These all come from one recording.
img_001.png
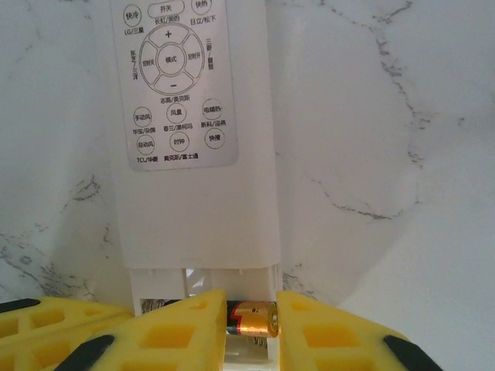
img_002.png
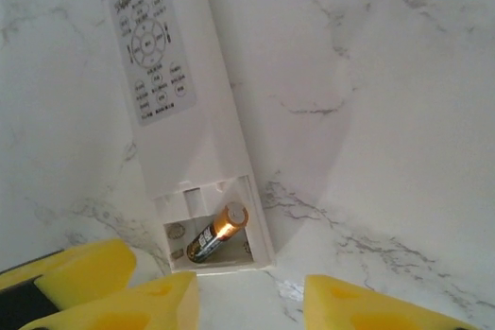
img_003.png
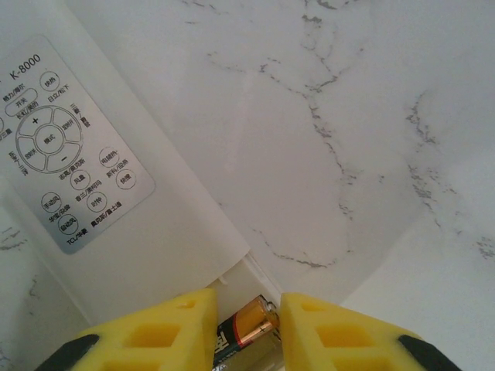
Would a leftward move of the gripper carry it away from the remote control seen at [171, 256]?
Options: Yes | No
No
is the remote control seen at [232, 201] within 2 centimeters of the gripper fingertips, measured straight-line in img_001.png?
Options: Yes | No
No
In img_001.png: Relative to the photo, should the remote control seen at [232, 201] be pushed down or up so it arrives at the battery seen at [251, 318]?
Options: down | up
down
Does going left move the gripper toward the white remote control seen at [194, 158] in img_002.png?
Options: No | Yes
Yes
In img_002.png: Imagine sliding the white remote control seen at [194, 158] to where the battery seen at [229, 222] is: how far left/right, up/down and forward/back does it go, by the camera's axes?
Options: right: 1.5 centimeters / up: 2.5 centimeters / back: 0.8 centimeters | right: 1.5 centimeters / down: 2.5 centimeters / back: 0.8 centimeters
right: 1.5 centimeters / down: 2.5 centimeters / back: 0.8 centimeters
